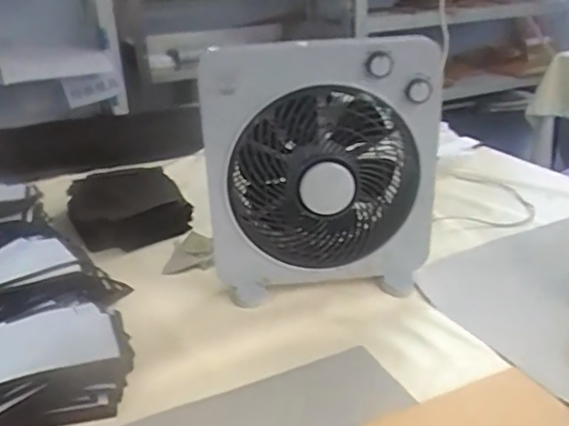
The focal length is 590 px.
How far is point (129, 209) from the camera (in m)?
1.075
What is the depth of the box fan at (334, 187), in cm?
84.5
